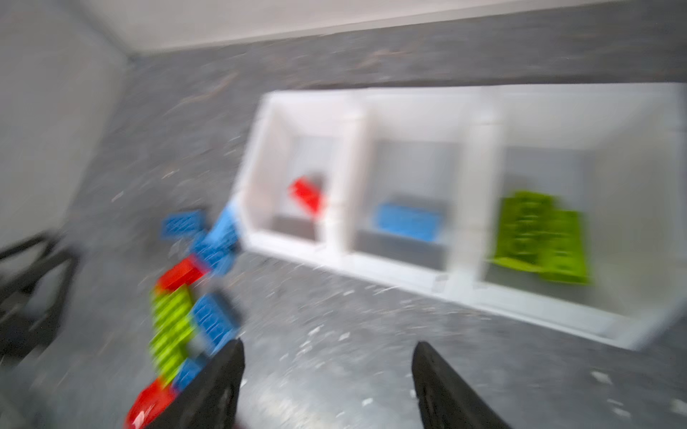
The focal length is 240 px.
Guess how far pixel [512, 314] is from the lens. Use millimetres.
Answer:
~207 millimetres
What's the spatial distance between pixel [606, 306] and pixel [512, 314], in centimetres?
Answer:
~6.5 centimetres
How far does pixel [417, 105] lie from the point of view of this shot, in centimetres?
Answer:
~24.3 centimetres
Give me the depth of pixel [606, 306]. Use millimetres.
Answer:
~190 millimetres
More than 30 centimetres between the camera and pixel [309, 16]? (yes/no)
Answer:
yes
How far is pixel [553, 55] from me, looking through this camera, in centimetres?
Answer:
~28.4 centimetres
